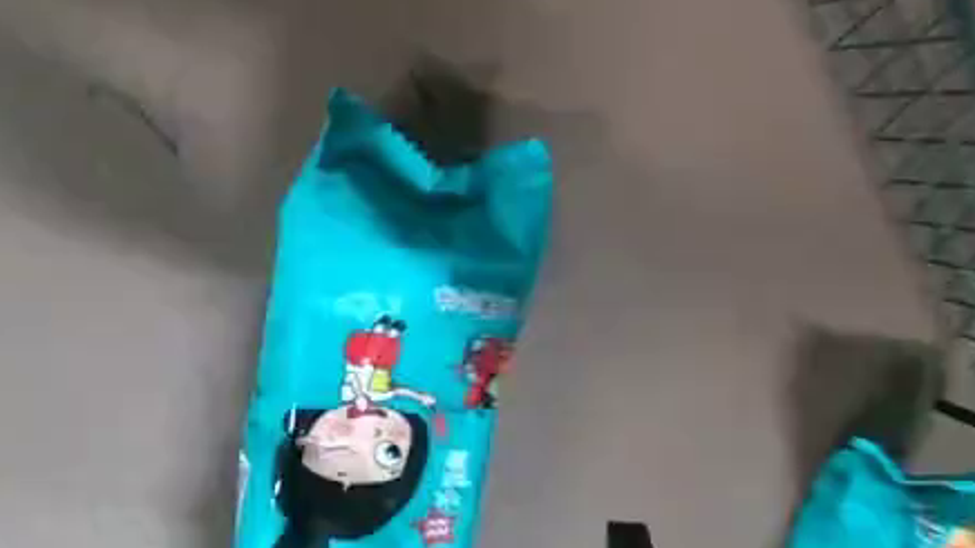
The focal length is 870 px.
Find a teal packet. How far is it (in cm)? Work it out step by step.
Pixel: (405, 269)
Edge pixels: (256, 383), (491, 435)
Apparent size = sqrt((491 - 256)^2 + (435 - 383)^2) = 241 px
Actual size: about 4.7 cm
Depth = focal length * actual size / apparent size = 870 * 4.7 / 241 = 17.0 cm
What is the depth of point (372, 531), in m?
0.168
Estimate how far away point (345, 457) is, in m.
0.165
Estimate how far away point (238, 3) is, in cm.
17.6
